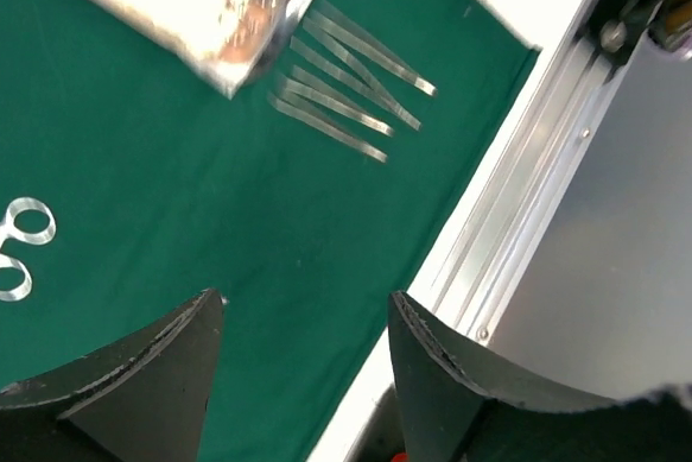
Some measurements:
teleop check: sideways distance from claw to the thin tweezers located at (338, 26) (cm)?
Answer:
1.5 cm to the right
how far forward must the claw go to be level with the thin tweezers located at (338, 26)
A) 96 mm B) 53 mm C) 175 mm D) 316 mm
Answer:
D) 316 mm
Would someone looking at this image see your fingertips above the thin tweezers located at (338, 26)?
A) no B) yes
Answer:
A) no
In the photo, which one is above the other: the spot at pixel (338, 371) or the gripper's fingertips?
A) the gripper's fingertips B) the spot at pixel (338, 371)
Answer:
A) the gripper's fingertips
